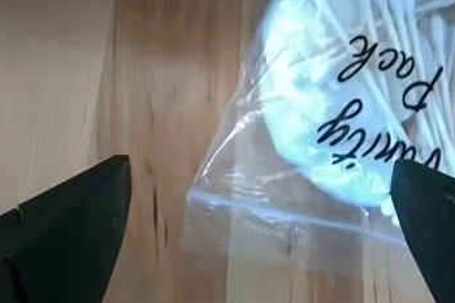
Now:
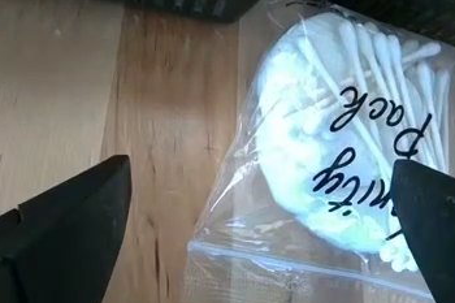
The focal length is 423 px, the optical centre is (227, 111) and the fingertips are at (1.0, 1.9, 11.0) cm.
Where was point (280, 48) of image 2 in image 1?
out of view
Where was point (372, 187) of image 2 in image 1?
[378, 140]
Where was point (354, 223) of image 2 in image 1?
[357, 176]
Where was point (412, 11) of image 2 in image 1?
out of view
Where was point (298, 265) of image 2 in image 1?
[298, 216]
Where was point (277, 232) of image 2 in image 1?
[278, 183]
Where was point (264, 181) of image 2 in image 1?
[266, 131]
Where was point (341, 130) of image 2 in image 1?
[348, 81]
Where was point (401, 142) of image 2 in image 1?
[409, 95]
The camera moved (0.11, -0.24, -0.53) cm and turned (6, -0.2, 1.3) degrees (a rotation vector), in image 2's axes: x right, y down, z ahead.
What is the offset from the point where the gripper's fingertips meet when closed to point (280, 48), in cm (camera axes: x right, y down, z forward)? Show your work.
Match in image 1: out of view, so can't triangulate
Depth: about 13.2 cm
Right of the camera = (x - centre x) * depth / focal length = (280 - 227) * 13.2 / 423 = 1.7 cm
Down from the camera = (y - centre y) * depth / focal length = (48 - 111) * 13.2 / 423 = -2.0 cm
From the fingertips = (right, down, depth) - fingertips = (1.7, -2.0, 13.2) - (1.0, 1.9, 11.0) = (0.7, -3.9, 2.2) cm
Is that point where the fingertips would close? no
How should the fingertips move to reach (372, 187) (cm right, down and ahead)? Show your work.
Match in image 1: (378, 140)
Lens distortion: small
Without the rotation = (378, 140) rotated by (-6, 0.2, -1.3) degrees = (383, 182)
Disparity in x = 383 - 372 = 11 px
Pixels from centre = 383 - 227 = 156 px
Depth = (focal length * move right - pixels from centre * move ahead) / disparity = (423 * 0.11 - 156 * (-0.53)) / 11 = (46.53 - (-82.68)) / 11 = 129.21 / 11 = 11.7 cm
Right of the camera = (x - centre x) * depth / focal length = (372 - 227) * 11.7 / 423 = 4.0 cm
Down from the camera = (y - centre y) * depth / focal length = (187 - 111) * 11.7 / 423 = 2.1 cm
From the fingertips = (right, down, depth) - fingertips = (4.0, 2.1, 11.7) - (1.0, 1.9, 11.0) = (3.0, 0.2, 0.7) cm
Is that point where the fingertips would close? maybe
